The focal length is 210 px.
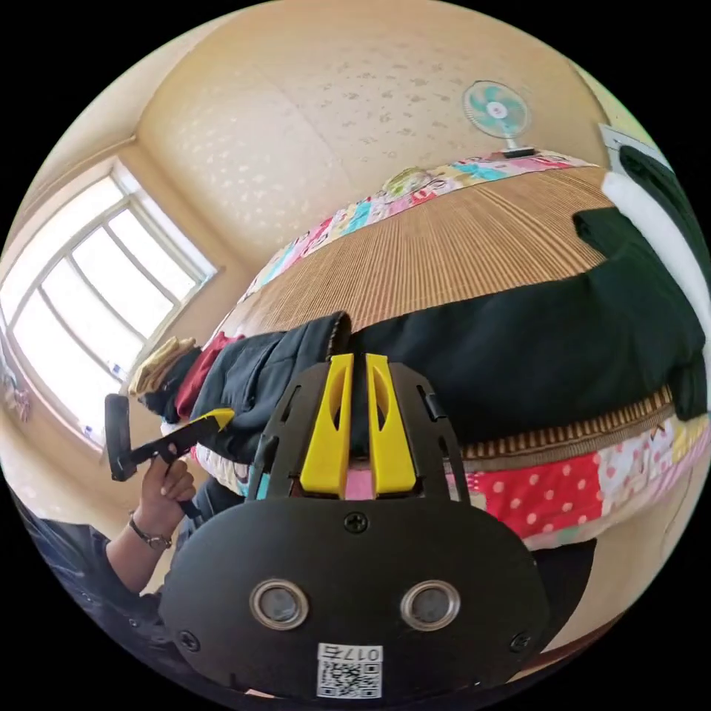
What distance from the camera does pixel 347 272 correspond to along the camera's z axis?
530 millimetres

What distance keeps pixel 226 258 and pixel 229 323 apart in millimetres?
1194

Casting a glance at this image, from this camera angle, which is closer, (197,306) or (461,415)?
(461,415)

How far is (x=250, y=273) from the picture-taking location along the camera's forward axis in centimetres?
189.2

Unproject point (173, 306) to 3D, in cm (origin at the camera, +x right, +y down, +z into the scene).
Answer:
(-165.8, -51.3, 141.6)

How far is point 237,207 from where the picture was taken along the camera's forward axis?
1391 mm

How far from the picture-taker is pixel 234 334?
829 millimetres

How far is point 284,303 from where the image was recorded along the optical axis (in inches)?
25.80

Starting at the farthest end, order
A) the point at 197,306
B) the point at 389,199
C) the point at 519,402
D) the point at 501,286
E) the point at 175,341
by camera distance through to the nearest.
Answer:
1. the point at 197,306
2. the point at 389,199
3. the point at 175,341
4. the point at 501,286
5. the point at 519,402

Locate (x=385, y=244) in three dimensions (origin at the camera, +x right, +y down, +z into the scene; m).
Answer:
(0.085, -0.339, 0.530)

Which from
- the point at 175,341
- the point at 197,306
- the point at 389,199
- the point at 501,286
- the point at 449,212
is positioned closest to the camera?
the point at 501,286

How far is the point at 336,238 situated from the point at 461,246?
68.1 centimetres

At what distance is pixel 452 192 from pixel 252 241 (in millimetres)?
1855

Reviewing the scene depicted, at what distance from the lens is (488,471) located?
0.127 meters

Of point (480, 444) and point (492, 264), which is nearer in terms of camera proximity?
point (480, 444)

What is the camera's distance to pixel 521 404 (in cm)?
11.8

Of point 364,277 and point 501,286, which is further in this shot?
point 364,277

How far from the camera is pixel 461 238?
0.350 metres

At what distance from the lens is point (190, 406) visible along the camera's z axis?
51.5 centimetres

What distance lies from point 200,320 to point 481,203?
198.0cm

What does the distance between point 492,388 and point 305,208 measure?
6.136ft

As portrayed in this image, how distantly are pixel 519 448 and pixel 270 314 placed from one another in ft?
2.387

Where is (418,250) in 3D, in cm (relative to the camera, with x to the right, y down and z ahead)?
(14.1, -25.0, 40.9)
